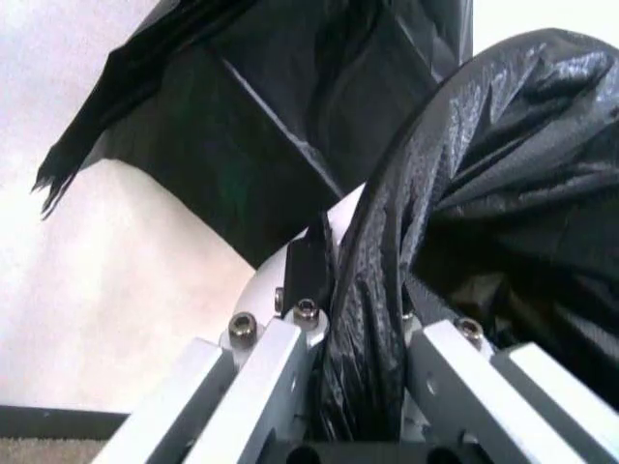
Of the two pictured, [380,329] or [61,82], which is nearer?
[380,329]

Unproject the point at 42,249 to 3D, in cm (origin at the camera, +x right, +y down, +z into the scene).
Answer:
(-27.0, 1.4, 31.5)

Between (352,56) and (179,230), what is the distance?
23.5 centimetres

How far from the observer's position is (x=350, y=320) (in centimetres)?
9.2

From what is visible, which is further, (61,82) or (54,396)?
(54,396)

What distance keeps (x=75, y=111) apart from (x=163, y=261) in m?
0.155

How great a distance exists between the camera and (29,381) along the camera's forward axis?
0.407 meters

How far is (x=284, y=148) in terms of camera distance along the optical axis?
0.979 feet

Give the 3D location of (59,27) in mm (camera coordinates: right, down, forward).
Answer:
(-180, -111, 225)

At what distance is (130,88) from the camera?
190 mm

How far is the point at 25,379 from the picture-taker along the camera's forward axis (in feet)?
1.320

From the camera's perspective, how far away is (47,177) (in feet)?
0.716

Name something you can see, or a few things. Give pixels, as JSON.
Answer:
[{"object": "white trash bin wall", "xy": [266, 279]}, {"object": "garbage bag", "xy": [503, 145]}]

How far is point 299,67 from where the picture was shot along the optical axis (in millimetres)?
279

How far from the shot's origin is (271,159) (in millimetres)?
304

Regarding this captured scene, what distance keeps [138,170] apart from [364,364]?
0.293 meters
